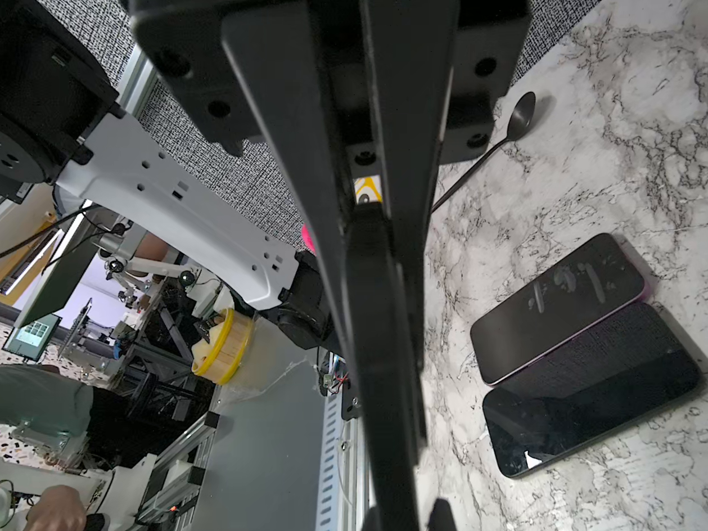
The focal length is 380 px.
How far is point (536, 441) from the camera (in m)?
0.279
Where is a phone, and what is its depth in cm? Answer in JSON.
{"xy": [592, 283], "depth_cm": 30.0}
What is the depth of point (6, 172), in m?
0.271
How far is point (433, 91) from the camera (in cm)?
7.9
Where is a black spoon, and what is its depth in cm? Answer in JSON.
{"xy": [521, 117], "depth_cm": 46.3}
